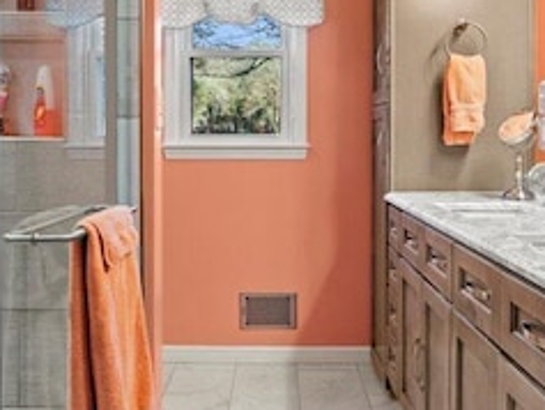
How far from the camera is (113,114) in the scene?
80.8 inches

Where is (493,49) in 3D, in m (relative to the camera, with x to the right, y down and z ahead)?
(0.98, -0.70, 3.18)

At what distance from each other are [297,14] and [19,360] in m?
2.57

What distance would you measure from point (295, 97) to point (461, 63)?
95 centimetres

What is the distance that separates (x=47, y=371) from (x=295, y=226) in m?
2.36

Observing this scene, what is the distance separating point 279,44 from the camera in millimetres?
3722

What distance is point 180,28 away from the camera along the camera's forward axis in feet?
12.0

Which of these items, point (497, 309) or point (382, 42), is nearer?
point (497, 309)

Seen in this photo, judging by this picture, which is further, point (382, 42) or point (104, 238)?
point (382, 42)

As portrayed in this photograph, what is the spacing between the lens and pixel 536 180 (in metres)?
2.85

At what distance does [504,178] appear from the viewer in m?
3.27

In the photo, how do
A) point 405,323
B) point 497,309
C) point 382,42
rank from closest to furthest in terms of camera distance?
point 497,309 < point 405,323 < point 382,42

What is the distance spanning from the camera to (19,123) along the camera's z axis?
1456 millimetres

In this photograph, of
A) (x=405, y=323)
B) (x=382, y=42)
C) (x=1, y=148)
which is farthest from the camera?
(x=382, y=42)

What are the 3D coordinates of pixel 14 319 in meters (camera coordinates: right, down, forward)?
(-0.51, 0.22, 1.44)

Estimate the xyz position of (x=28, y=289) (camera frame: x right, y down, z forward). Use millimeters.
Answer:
(-488, 164, 1455)

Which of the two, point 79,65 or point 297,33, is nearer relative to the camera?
point 79,65

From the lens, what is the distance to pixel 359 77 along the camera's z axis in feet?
12.2

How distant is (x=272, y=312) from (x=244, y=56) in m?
1.34

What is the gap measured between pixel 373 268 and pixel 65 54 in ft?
7.90

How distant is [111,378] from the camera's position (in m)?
1.50

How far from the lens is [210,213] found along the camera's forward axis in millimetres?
3768

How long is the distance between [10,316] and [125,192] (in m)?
0.78
